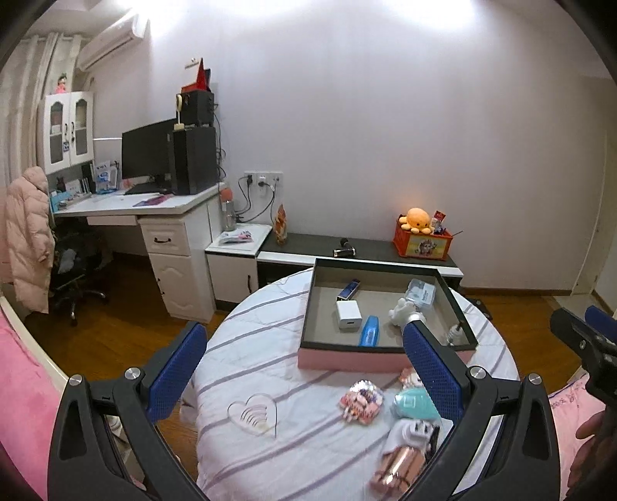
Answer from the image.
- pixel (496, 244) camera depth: 5 feet
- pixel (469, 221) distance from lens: 4 feet
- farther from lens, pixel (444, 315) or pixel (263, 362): pixel (444, 315)
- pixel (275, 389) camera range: 1 foot
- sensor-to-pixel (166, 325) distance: 4 feet
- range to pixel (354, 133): 4 feet
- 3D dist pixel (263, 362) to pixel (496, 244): 6 feet
